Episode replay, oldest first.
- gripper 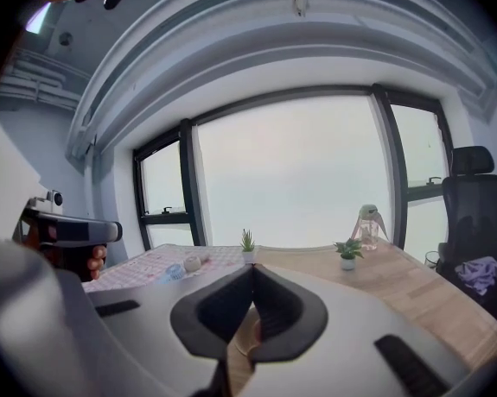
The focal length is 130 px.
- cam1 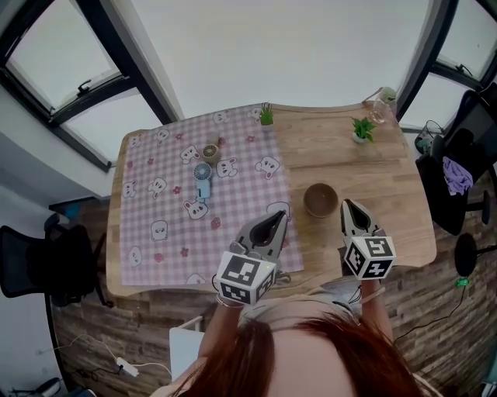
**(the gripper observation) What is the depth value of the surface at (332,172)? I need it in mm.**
812

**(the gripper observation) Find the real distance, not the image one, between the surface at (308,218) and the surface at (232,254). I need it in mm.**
590

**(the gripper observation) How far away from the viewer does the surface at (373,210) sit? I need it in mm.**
383

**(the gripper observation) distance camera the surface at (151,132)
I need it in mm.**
1108

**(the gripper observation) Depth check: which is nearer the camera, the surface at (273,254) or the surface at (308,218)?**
surface at (273,254)

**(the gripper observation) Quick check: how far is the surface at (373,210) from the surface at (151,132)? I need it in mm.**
1831

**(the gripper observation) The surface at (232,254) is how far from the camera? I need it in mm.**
624

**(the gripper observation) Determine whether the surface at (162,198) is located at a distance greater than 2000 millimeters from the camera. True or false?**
false

